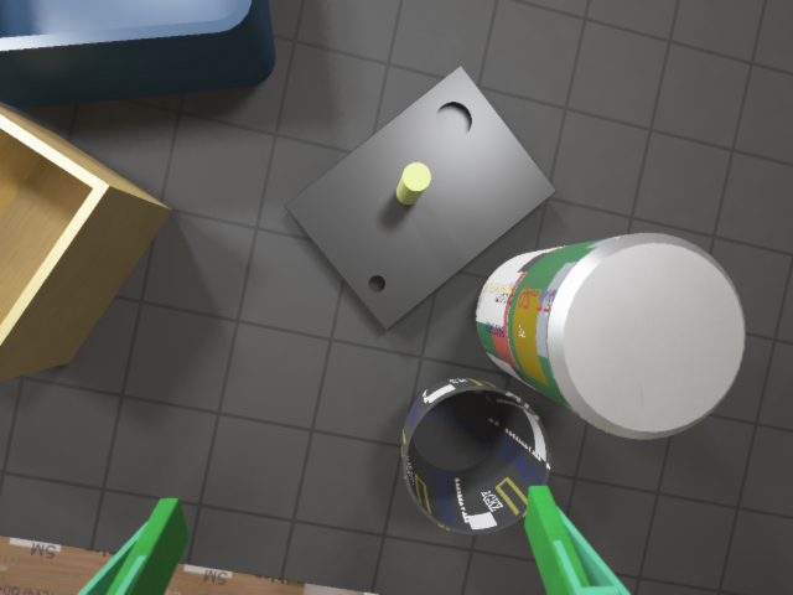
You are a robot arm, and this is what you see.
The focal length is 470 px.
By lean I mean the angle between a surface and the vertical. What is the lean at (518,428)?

about 10 deg

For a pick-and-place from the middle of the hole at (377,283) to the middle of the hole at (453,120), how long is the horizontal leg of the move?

about 10 centimeters

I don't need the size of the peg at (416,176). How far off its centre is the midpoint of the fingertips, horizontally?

about 11 centimeters

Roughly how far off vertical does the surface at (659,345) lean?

about 90 deg

